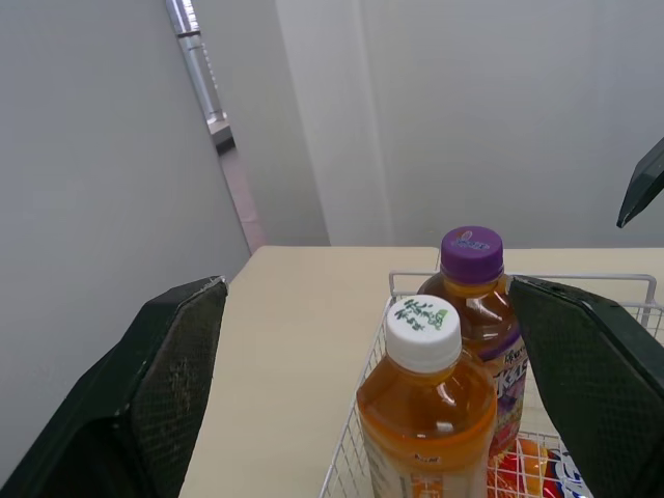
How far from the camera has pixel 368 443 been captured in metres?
0.18

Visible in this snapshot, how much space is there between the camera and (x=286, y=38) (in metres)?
0.76

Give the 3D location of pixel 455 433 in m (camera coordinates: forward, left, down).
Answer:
(0.159, -0.048, 0.071)

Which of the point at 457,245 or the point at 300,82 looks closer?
the point at 457,245

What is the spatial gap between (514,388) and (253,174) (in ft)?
2.76

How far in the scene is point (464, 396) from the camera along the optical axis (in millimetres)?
163

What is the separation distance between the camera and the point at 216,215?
872 mm

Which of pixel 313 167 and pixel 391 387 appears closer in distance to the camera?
pixel 391 387

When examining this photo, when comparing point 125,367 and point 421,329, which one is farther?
point 421,329

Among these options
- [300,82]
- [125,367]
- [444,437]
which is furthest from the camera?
[300,82]

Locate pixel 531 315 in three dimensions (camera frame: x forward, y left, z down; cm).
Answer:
(9.1, -4.5, 1.5)

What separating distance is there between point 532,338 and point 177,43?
2.755 feet

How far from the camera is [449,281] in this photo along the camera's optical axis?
0.634 ft

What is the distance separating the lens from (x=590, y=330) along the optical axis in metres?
0.07

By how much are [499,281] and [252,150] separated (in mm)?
819

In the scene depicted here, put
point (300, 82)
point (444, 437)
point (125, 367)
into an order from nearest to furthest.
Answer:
point (125, 367) < point (444, 437) < point (300, 82)

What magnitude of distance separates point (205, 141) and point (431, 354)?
780 mm

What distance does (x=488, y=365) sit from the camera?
197 mm

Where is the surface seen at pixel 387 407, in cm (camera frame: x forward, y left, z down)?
(17.1, -2.3, 6.6)

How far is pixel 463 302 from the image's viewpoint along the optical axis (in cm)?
19.3

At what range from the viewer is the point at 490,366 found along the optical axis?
198 millimetres

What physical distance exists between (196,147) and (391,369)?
2.434 ft

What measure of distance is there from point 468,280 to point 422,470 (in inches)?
3.25
